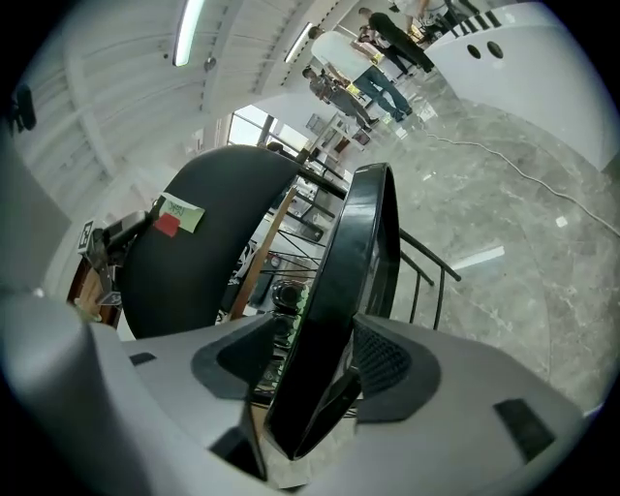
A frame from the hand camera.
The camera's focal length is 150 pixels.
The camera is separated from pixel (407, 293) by 69.3 centimetres.
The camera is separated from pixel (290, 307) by 132.3 centimetres.
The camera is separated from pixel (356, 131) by 216.9 centimetres.
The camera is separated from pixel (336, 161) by 340.7 centimetres.
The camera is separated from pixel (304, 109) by 431.5 centimetres.
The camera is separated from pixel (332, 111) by 411.1 centimetres.
